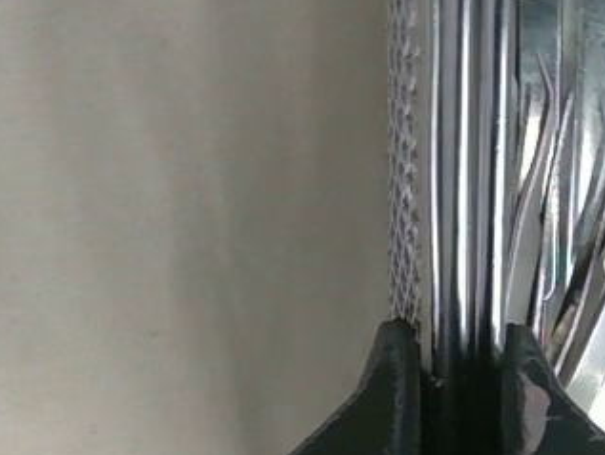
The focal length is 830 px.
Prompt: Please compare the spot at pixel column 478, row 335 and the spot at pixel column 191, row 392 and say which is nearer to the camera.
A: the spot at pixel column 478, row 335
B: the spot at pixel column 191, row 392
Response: A

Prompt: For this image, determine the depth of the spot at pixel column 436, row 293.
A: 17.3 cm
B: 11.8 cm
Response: B

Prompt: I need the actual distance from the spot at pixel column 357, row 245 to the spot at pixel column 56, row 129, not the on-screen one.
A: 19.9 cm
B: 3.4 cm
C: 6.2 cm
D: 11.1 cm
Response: C

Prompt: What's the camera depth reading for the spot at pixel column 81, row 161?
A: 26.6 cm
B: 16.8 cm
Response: B

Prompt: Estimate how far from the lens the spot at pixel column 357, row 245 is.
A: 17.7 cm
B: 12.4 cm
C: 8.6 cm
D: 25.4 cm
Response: A

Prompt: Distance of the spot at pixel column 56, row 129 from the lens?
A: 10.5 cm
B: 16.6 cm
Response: B

